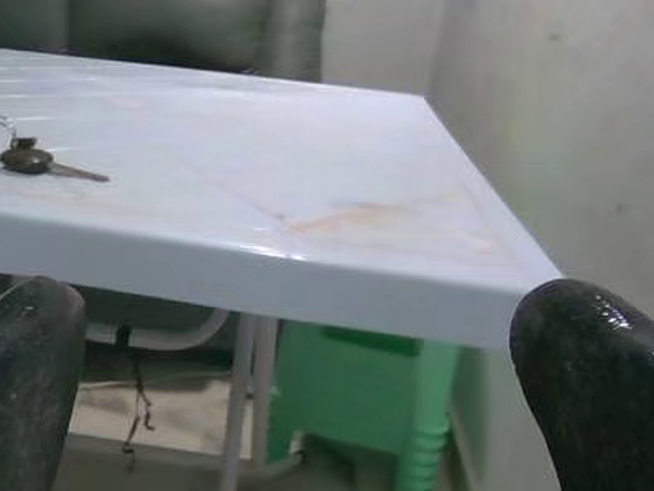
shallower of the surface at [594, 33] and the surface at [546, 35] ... the surface at [594, 33]
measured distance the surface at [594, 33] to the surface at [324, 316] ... 781 millimetres
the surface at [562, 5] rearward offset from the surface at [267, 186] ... 623 millimetres
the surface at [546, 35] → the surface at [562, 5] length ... 65 millimetres
